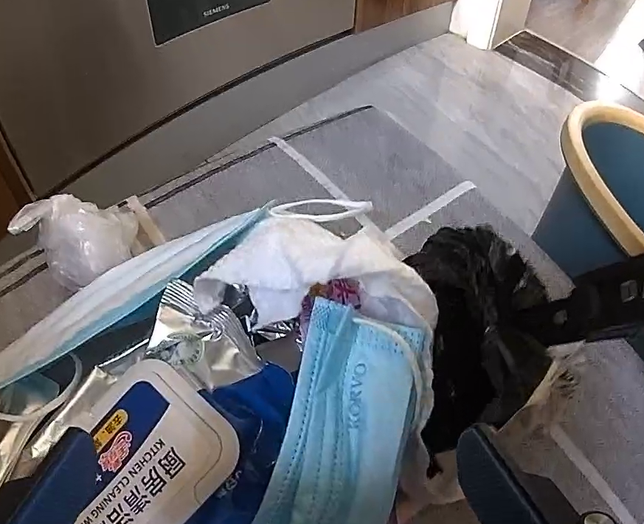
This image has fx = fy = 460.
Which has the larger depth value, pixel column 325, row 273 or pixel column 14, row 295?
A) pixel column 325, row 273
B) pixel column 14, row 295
B
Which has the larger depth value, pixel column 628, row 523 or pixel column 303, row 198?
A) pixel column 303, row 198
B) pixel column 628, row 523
A
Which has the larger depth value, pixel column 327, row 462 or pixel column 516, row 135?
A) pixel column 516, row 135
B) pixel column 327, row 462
A
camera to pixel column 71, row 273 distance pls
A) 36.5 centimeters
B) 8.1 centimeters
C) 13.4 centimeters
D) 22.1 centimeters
D
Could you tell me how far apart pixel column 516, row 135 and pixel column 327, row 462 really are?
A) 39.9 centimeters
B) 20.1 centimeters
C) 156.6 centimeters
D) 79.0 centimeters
D
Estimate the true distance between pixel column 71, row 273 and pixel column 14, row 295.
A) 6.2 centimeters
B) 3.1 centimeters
A
